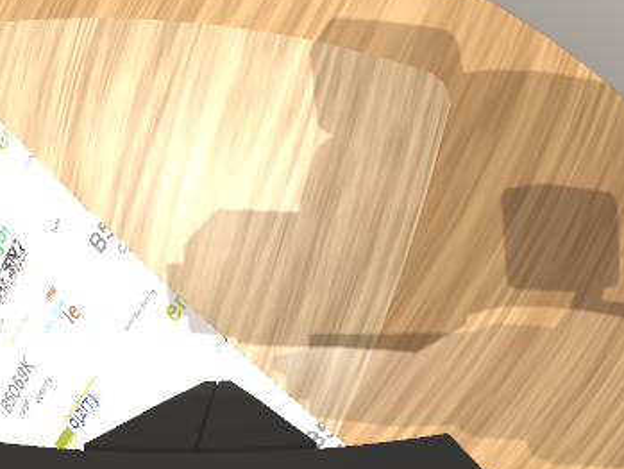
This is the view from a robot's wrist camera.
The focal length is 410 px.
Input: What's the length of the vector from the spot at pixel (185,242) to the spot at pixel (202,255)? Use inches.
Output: 0.4
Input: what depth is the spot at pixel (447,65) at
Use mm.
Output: 167
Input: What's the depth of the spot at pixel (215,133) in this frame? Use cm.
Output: 17.8
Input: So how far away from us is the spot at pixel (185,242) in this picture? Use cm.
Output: 18.3
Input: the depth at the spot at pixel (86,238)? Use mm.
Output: 188
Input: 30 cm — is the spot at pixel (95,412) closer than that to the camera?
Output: yes
